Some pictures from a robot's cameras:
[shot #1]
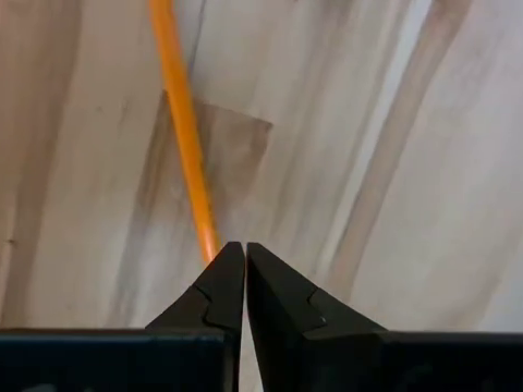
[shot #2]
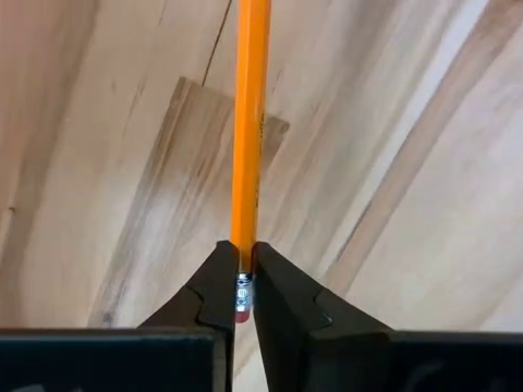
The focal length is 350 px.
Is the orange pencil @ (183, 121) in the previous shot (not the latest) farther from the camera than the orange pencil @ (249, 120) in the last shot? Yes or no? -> Yes.
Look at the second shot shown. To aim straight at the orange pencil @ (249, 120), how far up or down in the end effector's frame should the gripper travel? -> Up by 4.4 cm.
